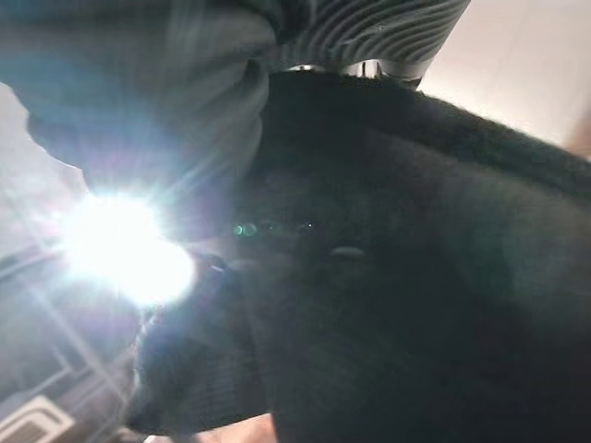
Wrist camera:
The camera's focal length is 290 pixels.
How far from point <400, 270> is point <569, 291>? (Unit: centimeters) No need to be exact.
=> Roughly 6 centimeters in a straight line.
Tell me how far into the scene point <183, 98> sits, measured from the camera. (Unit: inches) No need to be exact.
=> Depth: 2 inches.
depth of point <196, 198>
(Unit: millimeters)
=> 66 millimeters, roughly.
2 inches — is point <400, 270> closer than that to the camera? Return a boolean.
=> False
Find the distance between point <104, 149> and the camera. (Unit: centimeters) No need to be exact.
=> Close to 5 centimeters.
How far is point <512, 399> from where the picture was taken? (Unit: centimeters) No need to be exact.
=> 6 centimeters from the camera.
